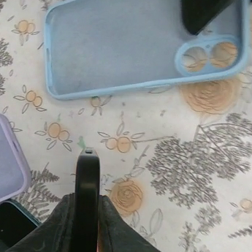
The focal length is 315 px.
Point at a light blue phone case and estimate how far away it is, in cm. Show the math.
Position in the image: (140, 42)
Edges: (44, 48), (249, 20)
Size in the image = √((249 − 44)² + (48 − 20)²) = 207 px
Actual size ≈ 15.7 cm
Distance from the camera = focal length × actual size ÷ size in the image = 315 × 15.7 ÷ 207 = 23.9 cm
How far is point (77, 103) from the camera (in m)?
0.262
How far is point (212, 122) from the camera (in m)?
0.234
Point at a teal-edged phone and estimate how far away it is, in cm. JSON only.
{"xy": [5, 229], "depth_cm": 28.0}
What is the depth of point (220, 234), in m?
0.238
